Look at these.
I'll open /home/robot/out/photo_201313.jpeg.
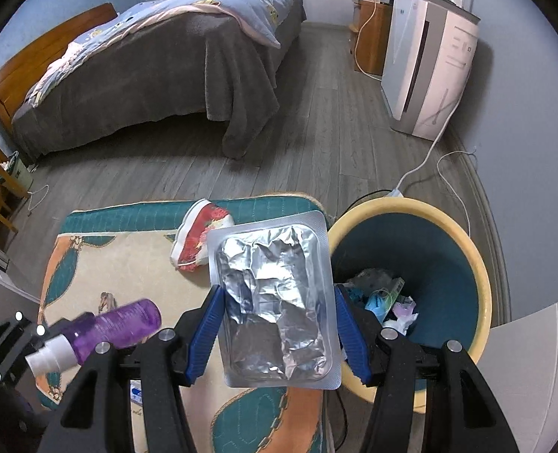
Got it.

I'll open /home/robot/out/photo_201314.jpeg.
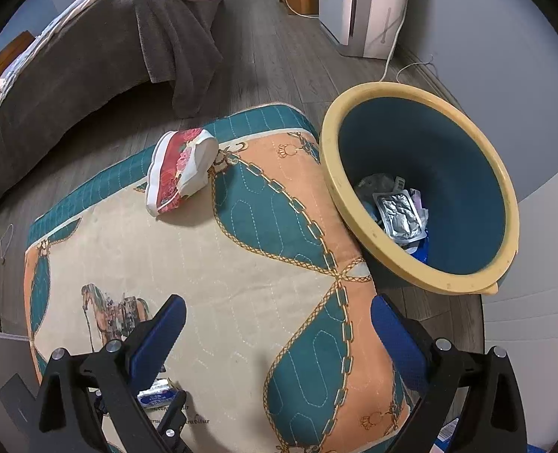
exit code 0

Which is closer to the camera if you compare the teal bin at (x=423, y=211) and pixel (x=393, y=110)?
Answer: pixel (x=393, y=110)
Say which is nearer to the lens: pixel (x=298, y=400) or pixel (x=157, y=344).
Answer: pixel (x=157, y=344)
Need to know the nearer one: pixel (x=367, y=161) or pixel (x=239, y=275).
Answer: pixel (x=239, y=275)
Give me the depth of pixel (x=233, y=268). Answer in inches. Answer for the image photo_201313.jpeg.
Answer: 4.6 in
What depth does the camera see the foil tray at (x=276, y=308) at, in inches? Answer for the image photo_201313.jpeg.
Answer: 4.3 in
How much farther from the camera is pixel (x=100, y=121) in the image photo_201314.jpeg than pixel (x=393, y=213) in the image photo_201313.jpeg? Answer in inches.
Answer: 15.3 in
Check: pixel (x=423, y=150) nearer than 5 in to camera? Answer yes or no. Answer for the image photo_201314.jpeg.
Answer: no
